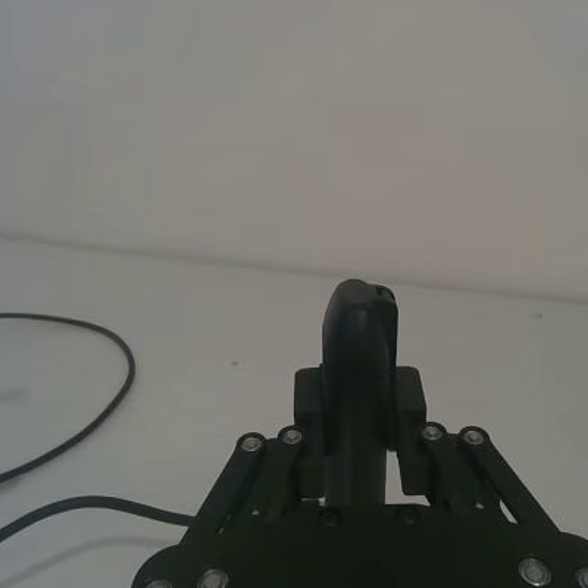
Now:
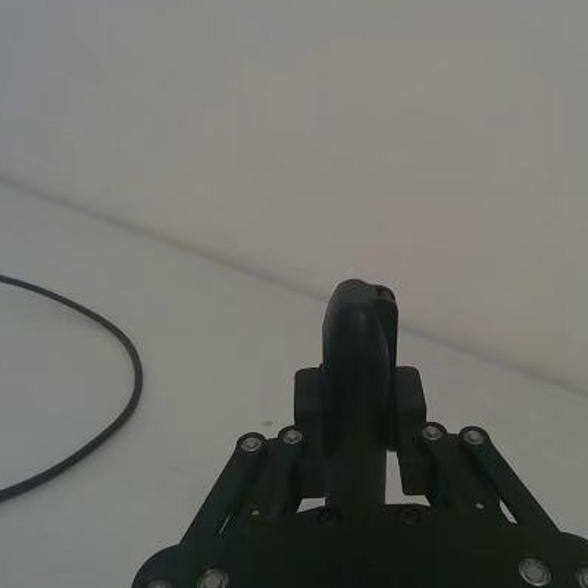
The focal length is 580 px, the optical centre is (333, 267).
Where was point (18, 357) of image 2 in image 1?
[34, 362]
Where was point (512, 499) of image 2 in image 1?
on the gripper
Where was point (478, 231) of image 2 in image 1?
[366, 186]
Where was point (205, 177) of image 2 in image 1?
[141, 191]
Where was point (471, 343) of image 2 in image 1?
[383, 274]
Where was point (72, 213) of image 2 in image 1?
[36, 246]
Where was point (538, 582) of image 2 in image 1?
on the gripper
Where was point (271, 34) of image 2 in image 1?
[168, 66]
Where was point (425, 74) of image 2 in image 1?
[296, 74]
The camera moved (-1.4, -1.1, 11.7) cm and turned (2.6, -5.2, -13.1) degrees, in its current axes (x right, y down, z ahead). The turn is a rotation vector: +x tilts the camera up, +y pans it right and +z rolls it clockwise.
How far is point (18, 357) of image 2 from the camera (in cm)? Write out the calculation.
Match in image 1: (34, 362)
Lens distortion: small
Without the rotation = (34, 362) rotated by (-2.6, 5.2, 13.1) degrees = (80, 322)
Parallax in x = 80 - 18 = 62 px
Pixels from centre = 80 - 333 = -253 px
Depth = (focal length * move right - pixels from centre * move ahead) / parallax = (580 * (-1.4) - (-253) * 11.7) / 62 = (-812 - (-2960.1)) / 62 = 2148.1 / 62 = 34.6 cm
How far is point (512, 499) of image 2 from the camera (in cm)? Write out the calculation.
Match in image 1: it moves with the camera, so can't triangulate
Depth ≈ 12.3 cm
